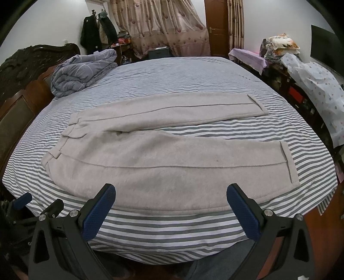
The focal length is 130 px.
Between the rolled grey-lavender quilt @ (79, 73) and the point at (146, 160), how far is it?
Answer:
101.4cm.
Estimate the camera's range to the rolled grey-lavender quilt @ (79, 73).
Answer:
75.0cm.
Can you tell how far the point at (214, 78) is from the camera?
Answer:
67.9cm.
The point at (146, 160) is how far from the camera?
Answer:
31.5cm.
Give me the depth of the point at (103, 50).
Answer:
108.8cm.
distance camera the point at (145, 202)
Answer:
24.5cm.
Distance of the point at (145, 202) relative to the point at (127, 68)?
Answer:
120.0cm.
